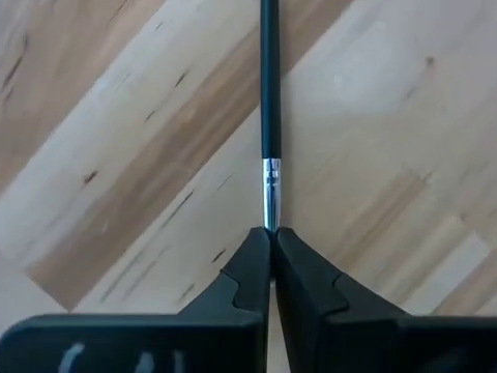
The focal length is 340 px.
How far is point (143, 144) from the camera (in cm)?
8.9
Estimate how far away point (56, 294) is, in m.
0.10
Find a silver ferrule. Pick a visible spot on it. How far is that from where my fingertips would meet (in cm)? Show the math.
Where the fingertips would meet: pixel (275, 248), depth ≈ 11.0 cm
Silver ferrule: pixel (270, 164), depth ≈ 8.6 cm
Forward = object depth - fingertip depth = 8.6 - 11.0 = -2.4 cm
Right of the fingertips ≈ -0.3 cm
Down from the fingertips ≈ -2.6 cm
Straight-line distance = √(forward² + right² + down²) = √((-2.4)² + (-0.3)² + (-2.6)²) = 3.6 cm
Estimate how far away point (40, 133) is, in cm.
9.1
